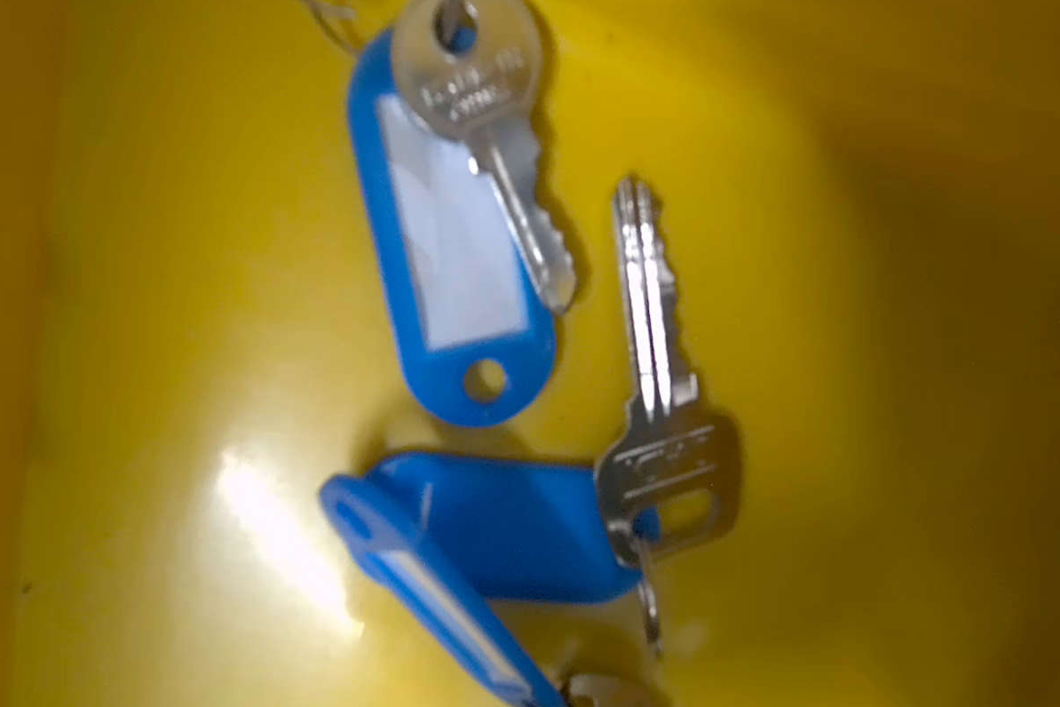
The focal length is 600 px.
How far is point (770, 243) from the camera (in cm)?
8.7
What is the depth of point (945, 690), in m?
0.12
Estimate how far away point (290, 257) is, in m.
0.08
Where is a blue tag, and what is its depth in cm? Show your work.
Position in the image: (467, 312)
Edges: (374, 244), (502, 212)
Span in the image = sqrt((502 - 374)^2 + (244 - 212)^2) = 132 px
Actual span: about 1.7 cm
Depth = focal length * actual span / span in the image = 600 * 1.7 / 132 = 7.7 cm
